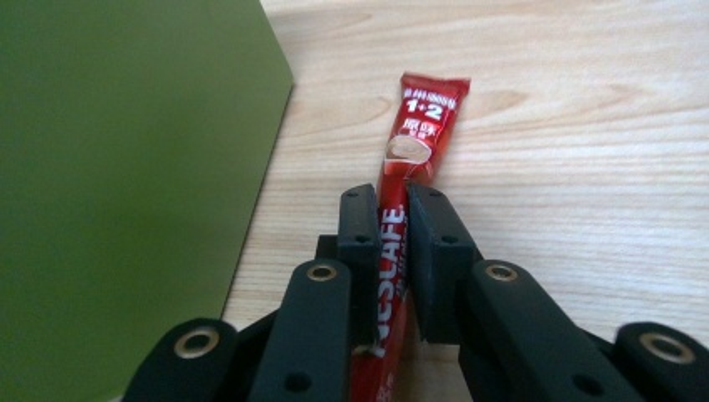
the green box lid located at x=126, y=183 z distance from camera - 8.3 cm
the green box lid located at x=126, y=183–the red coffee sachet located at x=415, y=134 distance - 7.9 cm
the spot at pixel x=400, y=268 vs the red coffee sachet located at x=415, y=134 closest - The spot at pixel x=400, y=268
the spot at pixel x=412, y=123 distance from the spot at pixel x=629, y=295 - 7.6 cm
